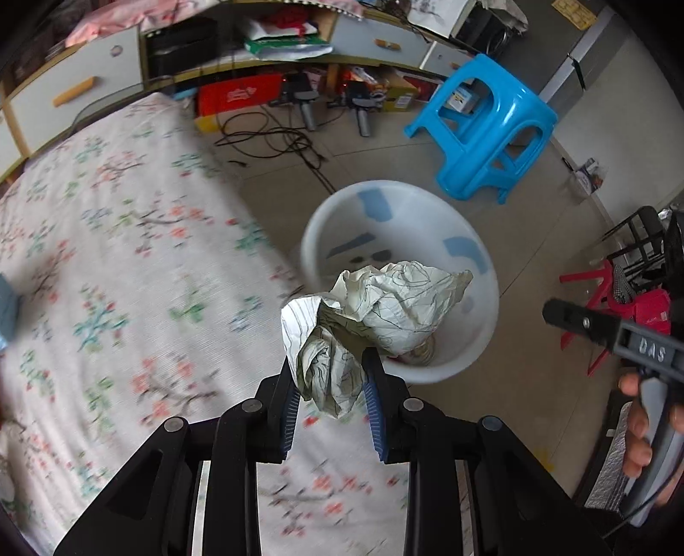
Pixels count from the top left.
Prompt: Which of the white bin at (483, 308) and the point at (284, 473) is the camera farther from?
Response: The white bin at (483, 308).

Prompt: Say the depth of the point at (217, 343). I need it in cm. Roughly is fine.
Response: Roughly 14 cm.

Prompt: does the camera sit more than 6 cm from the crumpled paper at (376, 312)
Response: Yes.

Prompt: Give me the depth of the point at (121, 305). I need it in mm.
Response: Roughly 127 mm.

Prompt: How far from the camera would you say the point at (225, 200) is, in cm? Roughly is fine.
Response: Roughly 18 cm.

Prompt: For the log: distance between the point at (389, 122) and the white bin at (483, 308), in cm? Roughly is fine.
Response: Roughly 91 cm.

